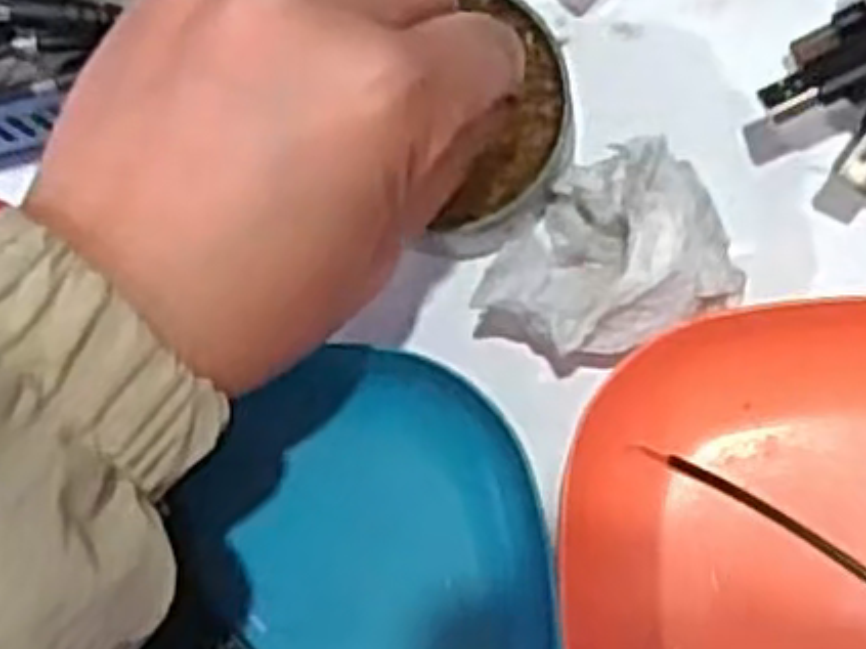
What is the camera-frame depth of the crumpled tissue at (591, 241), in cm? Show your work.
Edge pixels: (476, 332), (717, 208)
Physical size across the view: about 6.7 cm
Size in the image = sqrt((717 - 476)^2 + (332 - 208)^2) = 271 px
Focal length: about 1400 px
Distance from the camera = focal length * physical size / size in the image = 1400 * 6.7 / 271 = 34.6 cm
